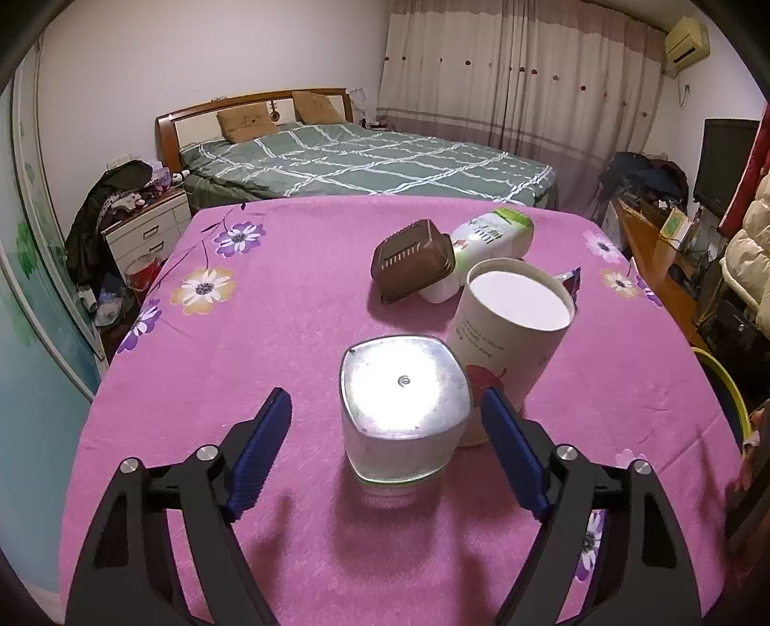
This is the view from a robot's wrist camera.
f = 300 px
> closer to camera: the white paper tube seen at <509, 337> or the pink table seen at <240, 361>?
It's the white paper tube.
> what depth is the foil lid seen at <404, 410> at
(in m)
0.095 meters from the camera.
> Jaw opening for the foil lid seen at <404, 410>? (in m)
0.046 meters, roughly.
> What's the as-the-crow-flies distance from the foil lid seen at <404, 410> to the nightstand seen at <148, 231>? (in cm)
Estimated: 187.1 centimeters.
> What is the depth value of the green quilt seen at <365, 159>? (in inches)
About 54.9 inches.
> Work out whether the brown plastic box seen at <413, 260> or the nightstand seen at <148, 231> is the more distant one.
It's the nightstand.
